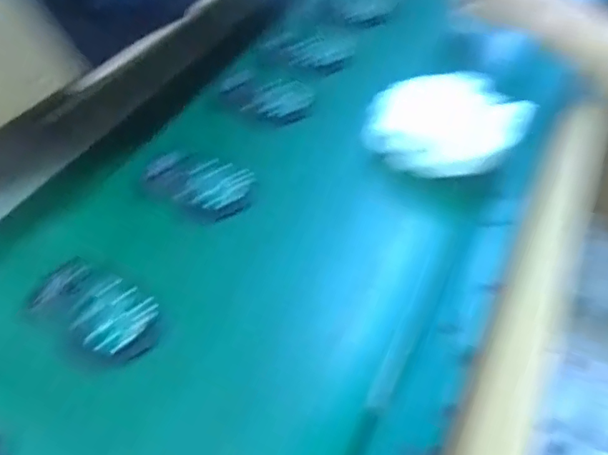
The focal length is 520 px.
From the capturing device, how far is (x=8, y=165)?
1.650ft

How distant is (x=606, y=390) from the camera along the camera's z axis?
552 mm

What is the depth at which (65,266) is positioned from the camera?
1.522ft

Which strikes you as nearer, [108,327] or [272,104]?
[108,327]

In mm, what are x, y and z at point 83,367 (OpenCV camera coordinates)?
(-177, 112, 414)

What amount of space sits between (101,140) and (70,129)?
0.200 ft

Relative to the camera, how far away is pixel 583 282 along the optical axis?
26.19 inches

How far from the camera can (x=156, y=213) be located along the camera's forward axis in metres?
0.515

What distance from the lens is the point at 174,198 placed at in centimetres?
52.7

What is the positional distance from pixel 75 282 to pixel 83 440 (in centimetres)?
13.3

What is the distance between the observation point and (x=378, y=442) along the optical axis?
36.7 centimetres

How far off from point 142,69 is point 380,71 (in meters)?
0.325

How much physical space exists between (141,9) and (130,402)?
1.356 ft

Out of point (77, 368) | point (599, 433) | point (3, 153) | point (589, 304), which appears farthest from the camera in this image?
point (589, 304)

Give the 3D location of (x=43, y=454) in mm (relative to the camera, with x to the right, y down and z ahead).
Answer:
(-191, 166, 377)

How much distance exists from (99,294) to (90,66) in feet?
0.759

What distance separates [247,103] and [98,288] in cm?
28.4

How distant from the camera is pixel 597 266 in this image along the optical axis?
672 millimetres

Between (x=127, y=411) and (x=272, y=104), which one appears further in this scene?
(x=272, y=104)

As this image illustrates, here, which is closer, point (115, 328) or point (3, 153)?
point (115, 328)

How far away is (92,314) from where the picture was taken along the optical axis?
17.28 inches

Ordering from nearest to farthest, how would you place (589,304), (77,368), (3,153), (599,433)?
(77,368) → (3,153) → (599,433) → (589,304)

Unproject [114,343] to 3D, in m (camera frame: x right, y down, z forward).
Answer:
(-0.152, 0.093, 0.416)
